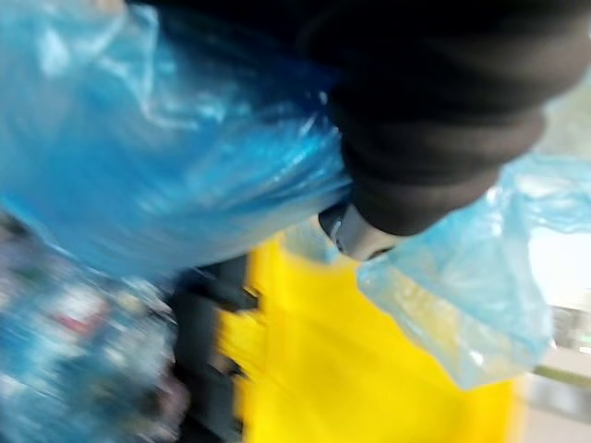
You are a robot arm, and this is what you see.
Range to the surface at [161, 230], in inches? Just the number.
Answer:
4.0
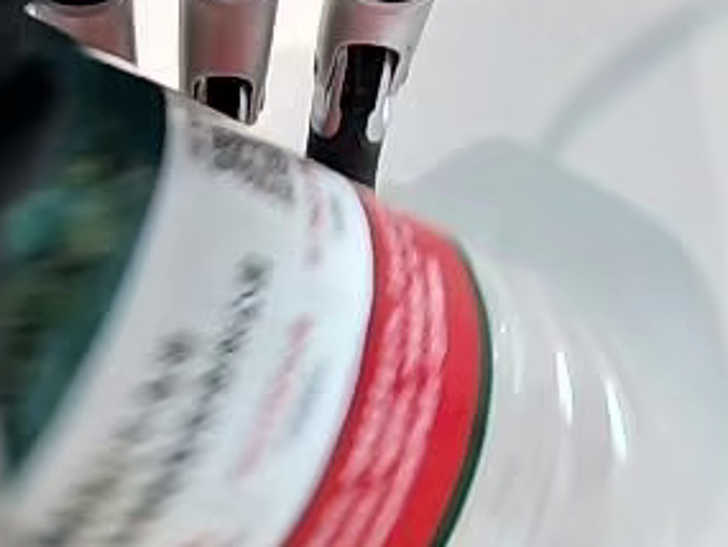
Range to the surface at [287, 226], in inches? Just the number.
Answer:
3.9
